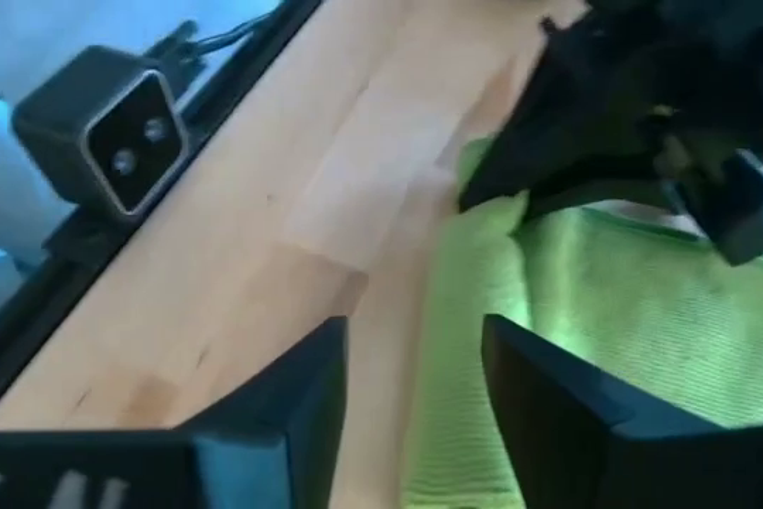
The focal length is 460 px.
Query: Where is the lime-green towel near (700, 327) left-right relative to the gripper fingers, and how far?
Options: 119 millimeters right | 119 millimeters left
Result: 119 millimeters right
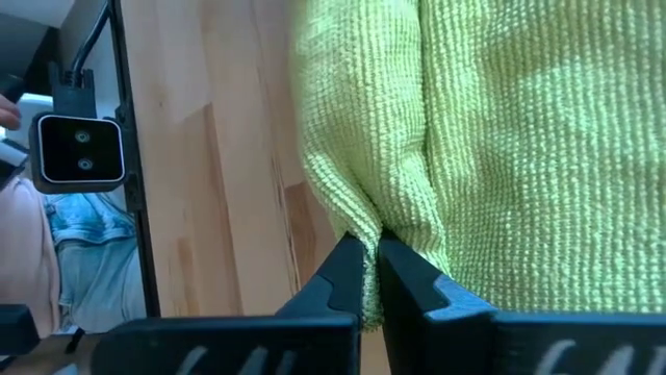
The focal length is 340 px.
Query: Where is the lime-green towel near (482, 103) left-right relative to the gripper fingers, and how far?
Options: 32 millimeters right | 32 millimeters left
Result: 32 millimeters right
